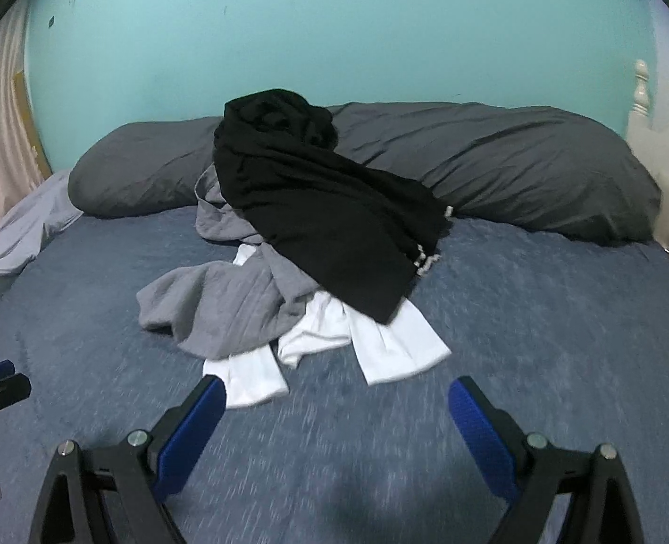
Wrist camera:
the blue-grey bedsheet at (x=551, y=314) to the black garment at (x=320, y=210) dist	394 mm
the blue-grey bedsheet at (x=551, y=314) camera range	350 mm
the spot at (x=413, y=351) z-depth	328 mm
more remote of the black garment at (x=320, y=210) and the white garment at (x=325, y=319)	the black garment
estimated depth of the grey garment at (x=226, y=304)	367 mm
